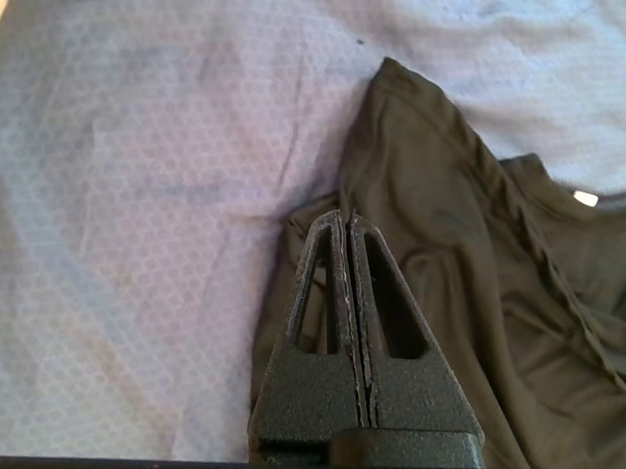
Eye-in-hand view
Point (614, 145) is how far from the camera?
35.6 cm
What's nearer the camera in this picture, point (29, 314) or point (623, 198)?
point (29, 314)
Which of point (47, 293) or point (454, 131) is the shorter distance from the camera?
point (47, 293)
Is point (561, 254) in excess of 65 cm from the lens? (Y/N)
N
